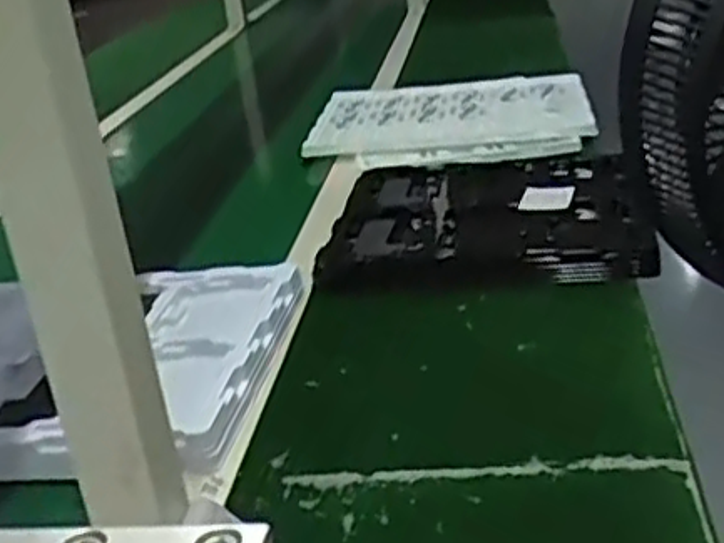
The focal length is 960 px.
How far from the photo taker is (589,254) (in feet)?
2.751

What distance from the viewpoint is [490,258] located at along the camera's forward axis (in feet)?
2.858

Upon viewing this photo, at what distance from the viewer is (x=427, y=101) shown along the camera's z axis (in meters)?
1.377

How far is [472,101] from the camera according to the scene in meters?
1.360

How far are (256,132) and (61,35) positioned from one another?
204.2cm

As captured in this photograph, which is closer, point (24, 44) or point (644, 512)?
point (24, 44)

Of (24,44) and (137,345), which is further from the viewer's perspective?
(137,345)

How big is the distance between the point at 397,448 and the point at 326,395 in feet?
0.286

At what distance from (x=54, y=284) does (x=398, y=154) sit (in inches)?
30.61

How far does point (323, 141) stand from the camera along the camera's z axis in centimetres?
124.7

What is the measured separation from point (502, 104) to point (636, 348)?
65.7cm

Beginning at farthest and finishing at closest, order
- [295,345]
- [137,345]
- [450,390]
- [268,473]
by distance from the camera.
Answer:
1. [295,345]
2. [450,390]
3. [268,473]
4. [137,345]

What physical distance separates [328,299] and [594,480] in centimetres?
32.1

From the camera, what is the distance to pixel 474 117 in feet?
4.253

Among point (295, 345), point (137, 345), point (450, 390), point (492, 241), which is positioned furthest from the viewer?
point (492, 241)

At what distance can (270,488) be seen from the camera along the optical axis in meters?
0.629

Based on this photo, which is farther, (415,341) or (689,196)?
(415,341)

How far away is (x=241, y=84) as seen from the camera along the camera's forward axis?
2.355 metres

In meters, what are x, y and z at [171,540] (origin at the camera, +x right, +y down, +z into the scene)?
(-0.040, 0.057, 0.208)

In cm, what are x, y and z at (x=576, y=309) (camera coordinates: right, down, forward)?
(18.2, 3.3, 80.8)

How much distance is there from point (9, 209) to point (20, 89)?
0.057m

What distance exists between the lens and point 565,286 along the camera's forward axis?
85.6 cm

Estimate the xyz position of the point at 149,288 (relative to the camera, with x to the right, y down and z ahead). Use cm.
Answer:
(-19.1, 1.5, 88.4)
